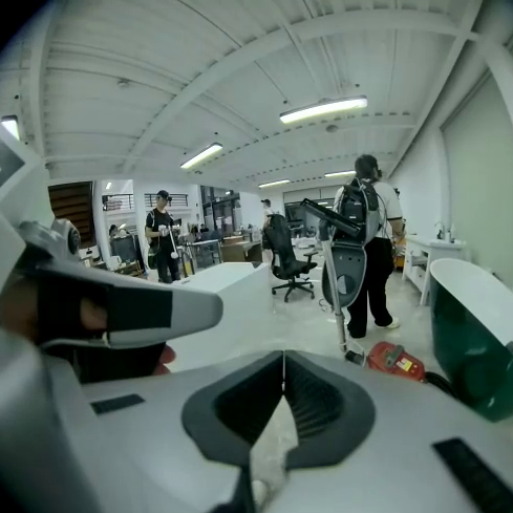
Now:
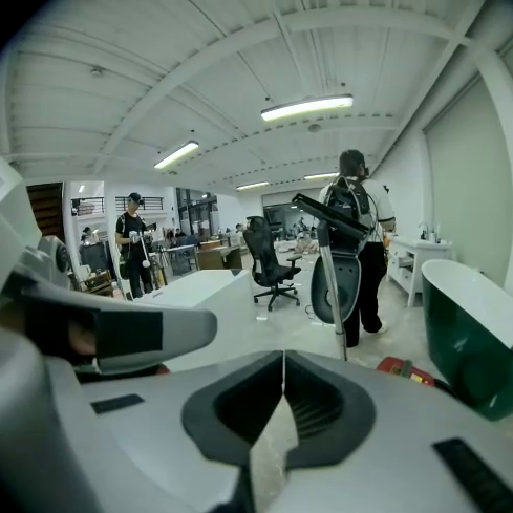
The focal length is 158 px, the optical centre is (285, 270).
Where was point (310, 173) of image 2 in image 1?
[330, 171]
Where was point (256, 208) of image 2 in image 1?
[278, 205]
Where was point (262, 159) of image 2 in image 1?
[283, 158]
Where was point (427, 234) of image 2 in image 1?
[443, 233]
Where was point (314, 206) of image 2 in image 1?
[317, 207]
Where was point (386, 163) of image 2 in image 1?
[406, 160]
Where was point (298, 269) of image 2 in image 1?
[314, 264]
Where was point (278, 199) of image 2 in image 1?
[299, 196]
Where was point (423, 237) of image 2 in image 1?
[439, 237]
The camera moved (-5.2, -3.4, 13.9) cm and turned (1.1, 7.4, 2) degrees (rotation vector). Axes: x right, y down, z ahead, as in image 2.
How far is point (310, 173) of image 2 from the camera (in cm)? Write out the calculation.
In image 1: (330, 171)
Lens distortion: too large to triangulate
Depth by eye ≈ 440.3 cm
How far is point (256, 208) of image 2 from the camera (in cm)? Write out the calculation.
In image 1: (278, 205)
Lens distortion: small
Corrected for the turn = (278, 205) rotated by (-1.1, -7.4, -2) degrees = (255, 208)
Parallax in x = 255 - 256 = -1 px, too small to triangulate
Depth by eye ≈ 480.8 cm
